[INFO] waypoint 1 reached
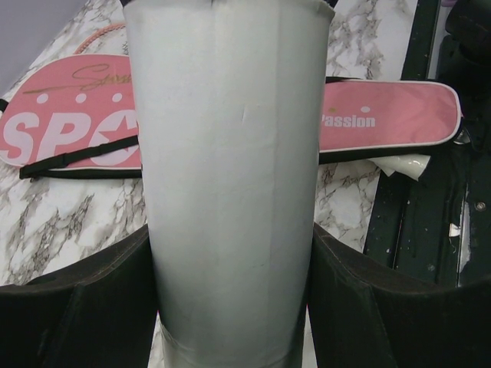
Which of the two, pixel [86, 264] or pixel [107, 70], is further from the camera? Pixel [107, 70].
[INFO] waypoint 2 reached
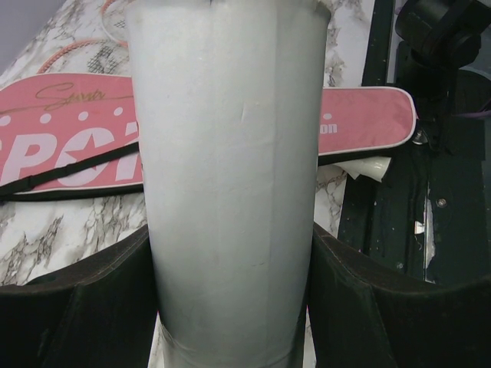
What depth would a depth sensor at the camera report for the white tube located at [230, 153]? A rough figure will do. Roughly 8 centimetres.
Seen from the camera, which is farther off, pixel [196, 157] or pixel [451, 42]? Pixel [451, 42].
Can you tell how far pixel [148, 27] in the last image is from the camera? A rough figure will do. Roughly 8 centimetres.
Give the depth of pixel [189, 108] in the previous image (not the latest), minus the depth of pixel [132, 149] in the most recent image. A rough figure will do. -35 centimetres.
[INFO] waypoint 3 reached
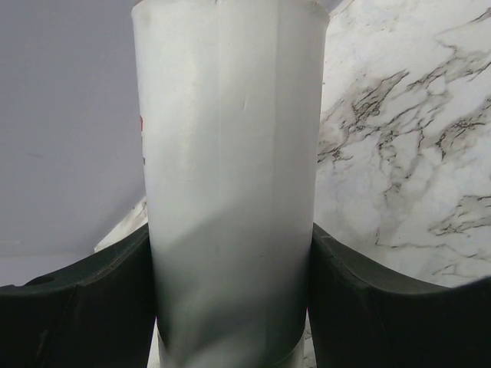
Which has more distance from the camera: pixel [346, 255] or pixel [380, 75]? Pixel [380, 75].
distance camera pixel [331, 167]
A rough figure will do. Roughly 21 centimetres.
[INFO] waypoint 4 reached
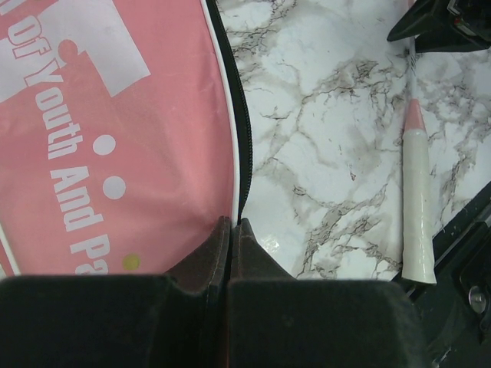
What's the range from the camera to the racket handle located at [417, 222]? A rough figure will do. Roughly 30 centimetres.
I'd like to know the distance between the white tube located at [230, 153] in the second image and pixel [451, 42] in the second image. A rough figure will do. Roughly 36 centimetres.
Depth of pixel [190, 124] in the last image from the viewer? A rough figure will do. Roughly 15 centimetres.
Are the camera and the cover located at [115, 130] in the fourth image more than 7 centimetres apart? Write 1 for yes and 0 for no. 1
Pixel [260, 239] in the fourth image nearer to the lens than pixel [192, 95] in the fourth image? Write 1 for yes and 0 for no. 0
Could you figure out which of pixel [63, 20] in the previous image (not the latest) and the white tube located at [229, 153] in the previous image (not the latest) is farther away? Pixel [63, 20] in the previous image (not the latest).
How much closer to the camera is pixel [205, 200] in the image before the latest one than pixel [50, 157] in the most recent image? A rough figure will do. 7 centimetres.
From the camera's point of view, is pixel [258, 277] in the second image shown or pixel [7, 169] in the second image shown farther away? Pixel [7, 169] in the second image shown.
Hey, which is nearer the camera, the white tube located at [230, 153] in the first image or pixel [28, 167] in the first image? The white tube located at [230, 153] in the first image.
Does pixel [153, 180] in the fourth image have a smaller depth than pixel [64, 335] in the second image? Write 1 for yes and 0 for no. 0
